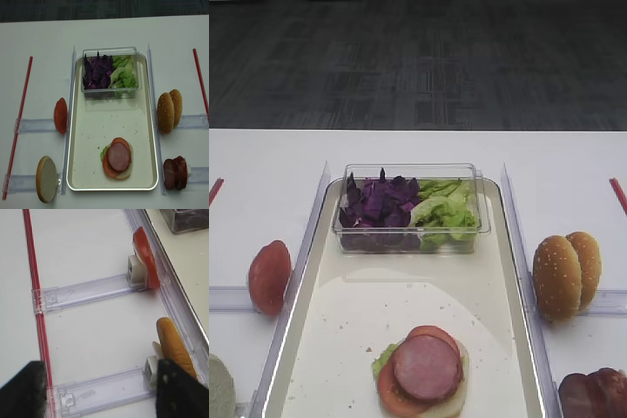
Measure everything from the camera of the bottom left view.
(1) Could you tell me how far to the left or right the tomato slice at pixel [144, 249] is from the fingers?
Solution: It comes to 5.6 centimetres to the right.
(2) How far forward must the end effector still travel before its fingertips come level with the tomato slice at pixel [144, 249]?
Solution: 26.4 centimetres from the fingertips.
